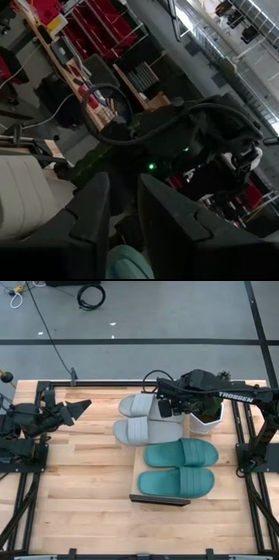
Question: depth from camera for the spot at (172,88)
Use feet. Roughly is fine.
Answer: 16 feet

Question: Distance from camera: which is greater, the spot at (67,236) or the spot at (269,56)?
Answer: The spot at (269,56)

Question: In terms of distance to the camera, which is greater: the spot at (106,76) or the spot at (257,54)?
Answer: The spot at (257,54)

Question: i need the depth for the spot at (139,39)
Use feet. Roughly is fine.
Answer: 17 feet

